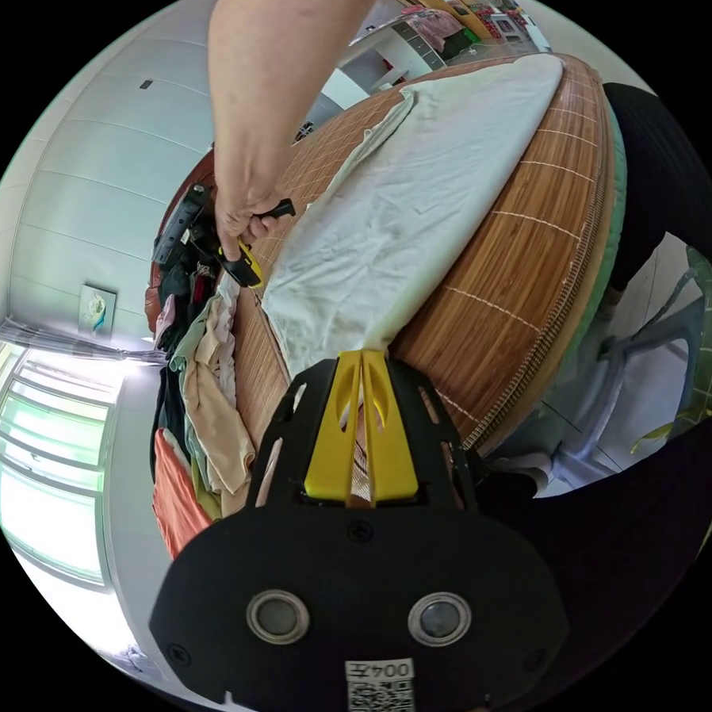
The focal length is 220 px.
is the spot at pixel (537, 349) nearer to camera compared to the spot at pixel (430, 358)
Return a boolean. True
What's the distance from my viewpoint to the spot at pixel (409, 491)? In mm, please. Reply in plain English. Looks like 60 mm.
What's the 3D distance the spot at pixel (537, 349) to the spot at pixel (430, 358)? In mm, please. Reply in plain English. Roughly 65 mm in a straight line.
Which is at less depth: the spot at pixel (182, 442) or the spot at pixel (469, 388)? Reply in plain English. The spot at pixel (469, 388) is nearer.
